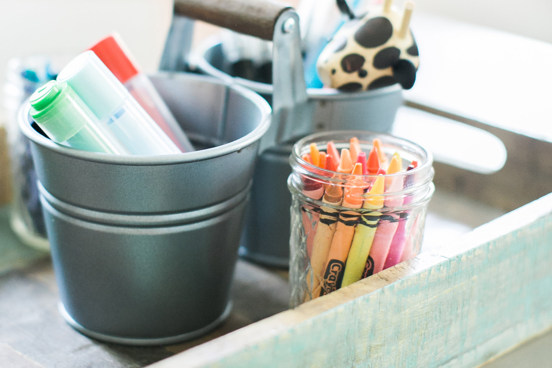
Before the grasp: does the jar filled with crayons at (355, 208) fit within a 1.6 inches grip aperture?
no
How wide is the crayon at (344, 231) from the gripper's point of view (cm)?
around 0.8 centimetres
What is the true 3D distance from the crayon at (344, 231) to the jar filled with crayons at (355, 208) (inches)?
around 0.5 inches
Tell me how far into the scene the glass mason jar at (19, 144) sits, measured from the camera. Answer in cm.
around 90.1 centimetres
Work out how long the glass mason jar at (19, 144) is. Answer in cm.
around 10.6 centimetres
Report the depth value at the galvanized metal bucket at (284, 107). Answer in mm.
around 836 millimetres
